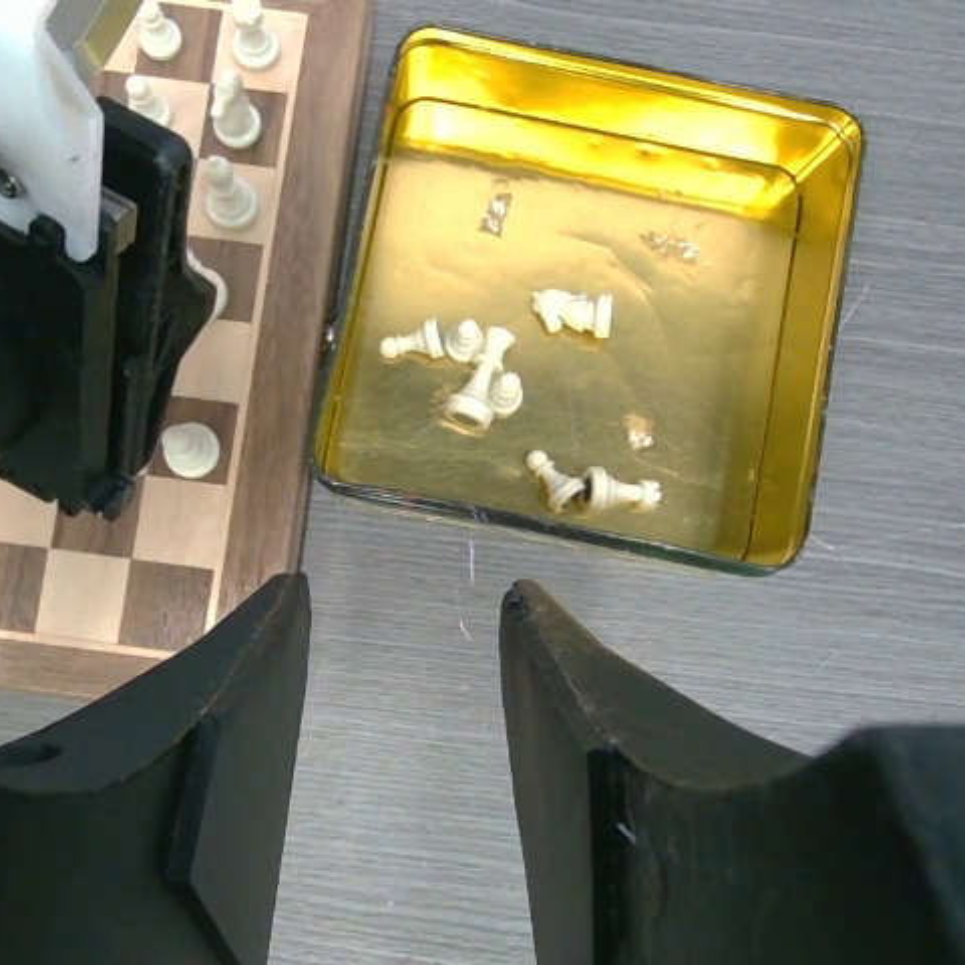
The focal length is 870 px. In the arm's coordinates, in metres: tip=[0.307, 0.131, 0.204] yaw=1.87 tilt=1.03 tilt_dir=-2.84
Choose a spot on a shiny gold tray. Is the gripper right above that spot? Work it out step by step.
Shiny gold tray: pixel (588, 175)
Spot straight below the gripper: (404, 614)
Gap right in the picture: about 0.075 m
Gap up in the picture: about 0.177 m
Picture right, in the arm's axes = (cos(yaw), sin(yaw)) = (cos(1.87), sin(1.87)) = (-0.295, 0.956)
Picture up, in the arm's axes = (-sin(yaw), cos(yaw)) = (-0.956, -0.295)
Move = gap right * picture right + gap up * picture up = 0.075 * (-0.295, 0.956) + 0.177 * (-0.956, -0.295) = (-0.191, 0.019) m
Goal = tip + move = (0.307, 0.131) + (-0.191, 0.019) = (0.116, 0.150) m
Length of the move = sqrt((-0.191)^2 + 0.019^2) = 0.192 m
Lined up (within 0.02 m)? 0.192 >= 0.02, so no
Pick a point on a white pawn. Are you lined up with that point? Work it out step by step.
White pawn: pixel (234, 111)
Spot straight below the gripper: (404, 614)
Gap right in the picture: about -0.060 m
Gap up in the picture: about 0.178 m
Picture right, in the arm's axes = (cos(yaw), sin(yaw)) = (cos(1.87), sin(1.87)) = (-0.295, 0.956)
Picture up, in the arm's axes = (-sin(yaw), cos(yaw)) = (-0.956, -0.295)
Move = gap right * picture right + gap up * picture up = -0.060 * (-0.295, 0.956) + 0.178 * (-0.956, -0.295) = (-0.152, -0.110) m
Goal = tip + move = (0.307, 0.131) + (-0.152, -0.110) = (0.155, 0.021) m
Length of the move = sqrt((-0.152)^2 + (-0.110)^2) = 0.188 m
Lined up (within 0.02 m)? 0.188 >= 0.02, so no
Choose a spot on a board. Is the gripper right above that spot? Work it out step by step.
Board: pixel (39, 598)
Spot straight below the gripper: (404, 614)
Gap right in the picture: about -0.130 m
Gap up in the picture: about 0.006 m
Picture right, in the arm's axes = (cos(yaw), sin(yaw)) = (cos(1.87), sin(1.87)) = (-0.295, 0.956)
Picture up, in the arm's axes = (-sin(yaw), cos(yaw)) = (-0.956, -0.295)
Move = gap right * picture right + gap up * picture up = -0.130 * (-0.295, 0.956) + 0.006 * (-0.956, -0.295) = (0.033, -0.126) m
Goal = tip + move = (0.307, 0.131) + (0.033, -0.126) = (0.340, 0.005) m
Length of the move = sqrt(0.033^2 + (-0.126)^2) = 0.130 m
Lined up (within 0.02 m)? 0.130 >= 0.02, so no
